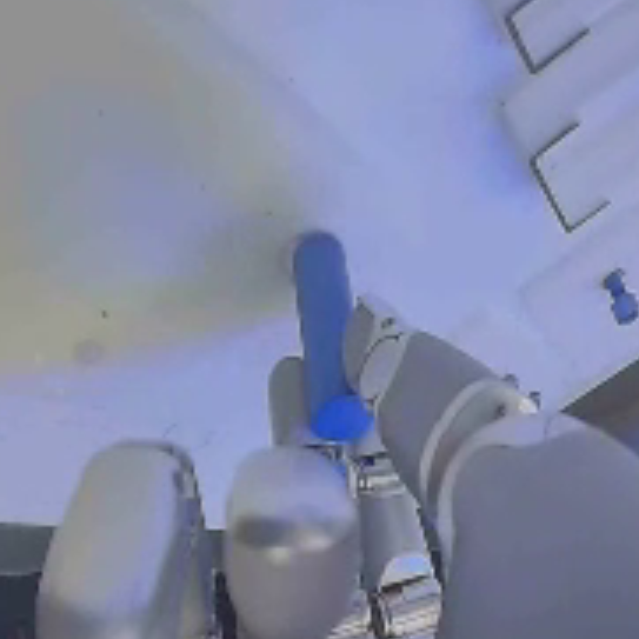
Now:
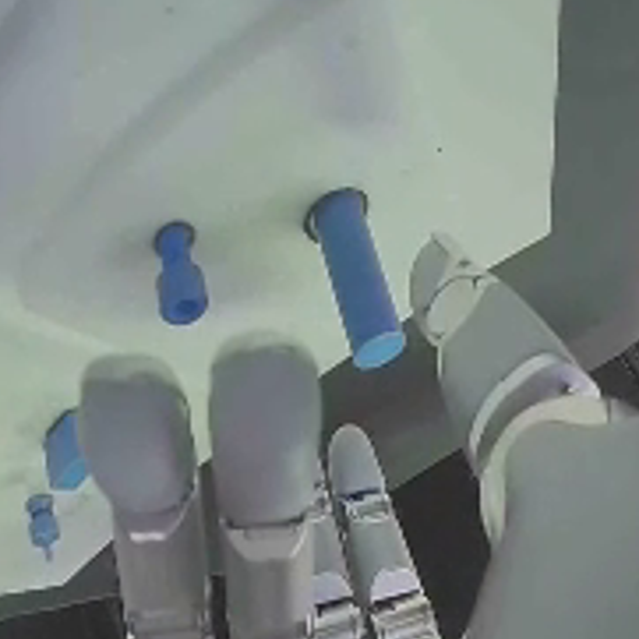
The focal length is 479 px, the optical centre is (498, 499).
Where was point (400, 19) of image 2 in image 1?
out of view
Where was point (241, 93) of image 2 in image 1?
out of view
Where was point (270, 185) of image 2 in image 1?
out of view
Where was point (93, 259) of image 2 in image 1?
[564, 284]
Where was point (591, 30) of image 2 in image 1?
out of view
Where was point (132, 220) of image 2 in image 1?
[592, 265]
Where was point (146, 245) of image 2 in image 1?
[591, 279]
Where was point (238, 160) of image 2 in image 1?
out of view
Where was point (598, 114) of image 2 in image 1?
out of view
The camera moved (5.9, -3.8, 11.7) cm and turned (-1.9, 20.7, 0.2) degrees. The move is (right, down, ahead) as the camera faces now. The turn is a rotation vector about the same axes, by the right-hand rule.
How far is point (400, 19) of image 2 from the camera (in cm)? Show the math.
In image 1: out of view, so can't triangulate
Depth by eye ≈ 9.3 cm
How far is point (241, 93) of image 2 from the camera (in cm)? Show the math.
In image 1: out of view, so can't triangulate
Depth by eye ≈ 8.6 cm
